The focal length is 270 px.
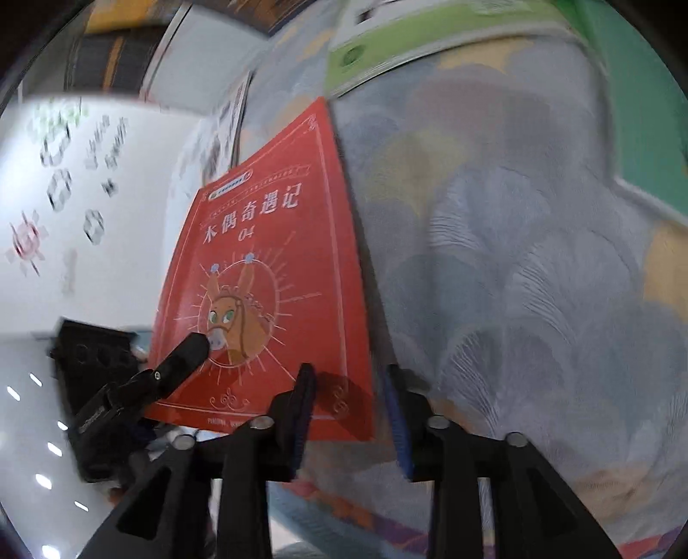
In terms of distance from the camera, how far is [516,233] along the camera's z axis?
85mm

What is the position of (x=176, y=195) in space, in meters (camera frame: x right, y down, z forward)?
(-0.436, -0.277, 0.545)

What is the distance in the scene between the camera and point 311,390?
0.107 meters

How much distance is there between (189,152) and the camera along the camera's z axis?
0.490 metres

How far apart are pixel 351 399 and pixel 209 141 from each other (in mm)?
452

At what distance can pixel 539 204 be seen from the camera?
77mm

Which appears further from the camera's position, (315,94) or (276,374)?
(315,94)

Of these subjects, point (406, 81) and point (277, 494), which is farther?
point (277, 494)

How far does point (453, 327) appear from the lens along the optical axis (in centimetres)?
10.5

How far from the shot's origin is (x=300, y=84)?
0.178 meters

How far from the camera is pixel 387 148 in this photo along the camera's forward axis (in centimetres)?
12.3

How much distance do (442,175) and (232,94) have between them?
1.365 feet

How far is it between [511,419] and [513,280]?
0.056 meters

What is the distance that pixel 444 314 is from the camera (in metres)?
0.108

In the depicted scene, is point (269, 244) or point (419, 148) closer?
point (419, 148)

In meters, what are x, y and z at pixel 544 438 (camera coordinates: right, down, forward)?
(0.080, 0.055, 0.074)

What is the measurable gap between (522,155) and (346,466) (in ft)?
0.631
